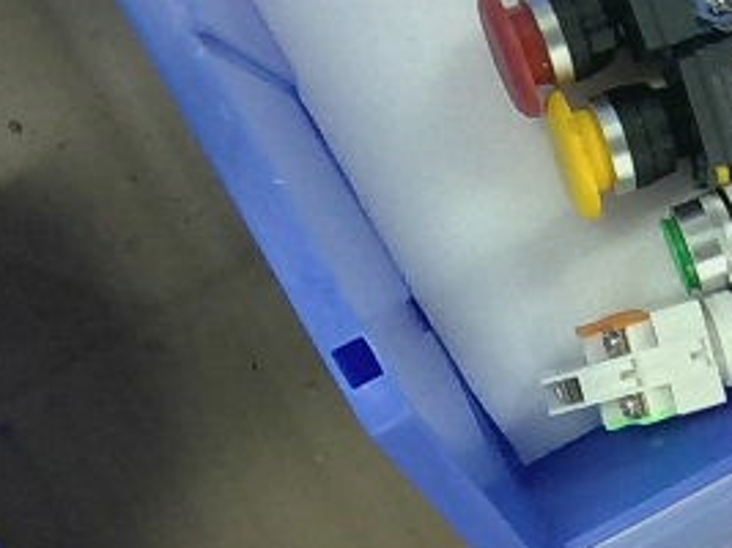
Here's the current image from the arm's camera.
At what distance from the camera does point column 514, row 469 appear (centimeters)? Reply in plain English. 37.6 cm from the camera.
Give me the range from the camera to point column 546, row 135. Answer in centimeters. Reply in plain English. It's roughly 38.4 cm from the lens.
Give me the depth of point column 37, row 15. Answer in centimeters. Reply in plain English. Estimated at 41.8 cm.
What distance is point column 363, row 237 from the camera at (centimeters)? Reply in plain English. Looks like 35.6 cm.
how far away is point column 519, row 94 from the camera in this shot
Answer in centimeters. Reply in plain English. That's 36.3 cm.
